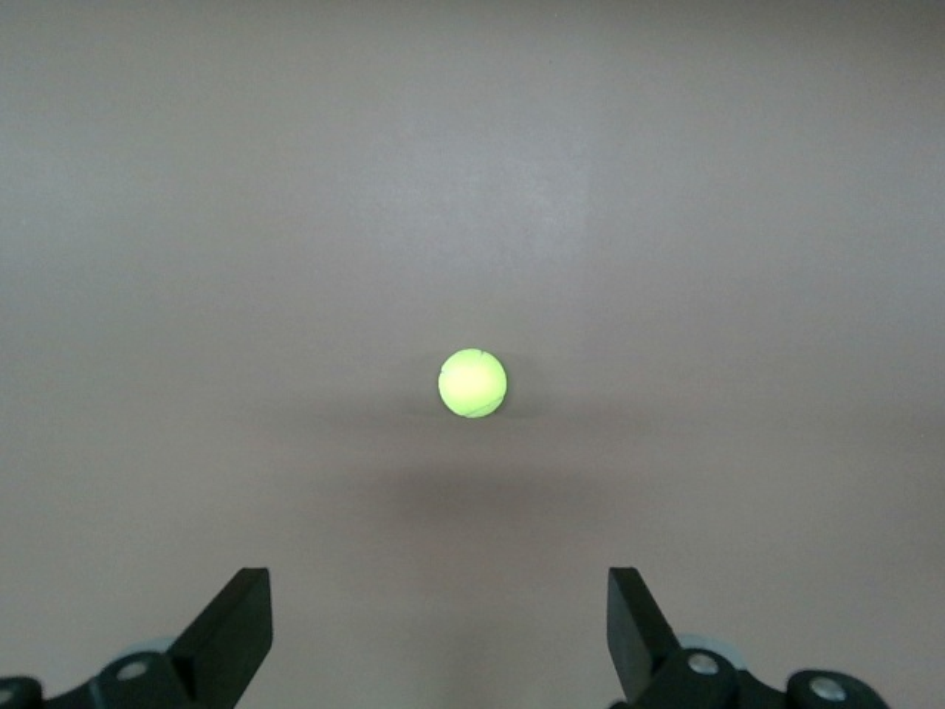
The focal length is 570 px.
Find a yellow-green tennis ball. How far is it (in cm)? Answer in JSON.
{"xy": [474, 383], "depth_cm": 53.3}
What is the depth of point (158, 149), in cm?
55.1
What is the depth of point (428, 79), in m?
0.534
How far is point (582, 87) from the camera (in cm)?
53.1
